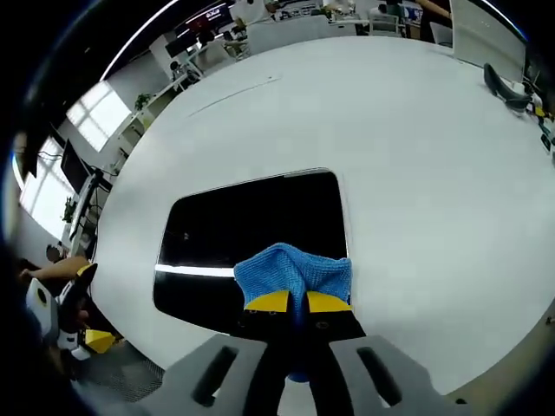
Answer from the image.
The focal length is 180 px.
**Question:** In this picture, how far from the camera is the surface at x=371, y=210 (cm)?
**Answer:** 15 centimeters

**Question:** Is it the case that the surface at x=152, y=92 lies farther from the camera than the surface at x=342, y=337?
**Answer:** Yes

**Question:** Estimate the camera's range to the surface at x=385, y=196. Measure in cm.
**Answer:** 15 centimeters

